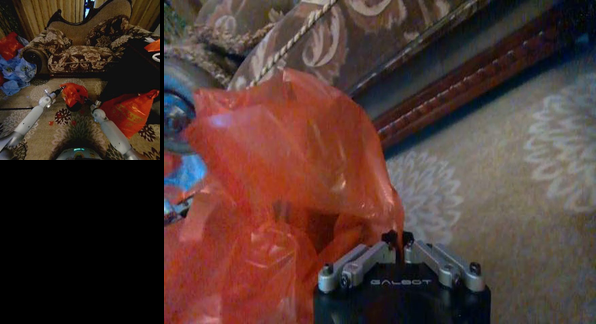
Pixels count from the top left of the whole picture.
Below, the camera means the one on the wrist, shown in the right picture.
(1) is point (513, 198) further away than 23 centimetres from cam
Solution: Yes.
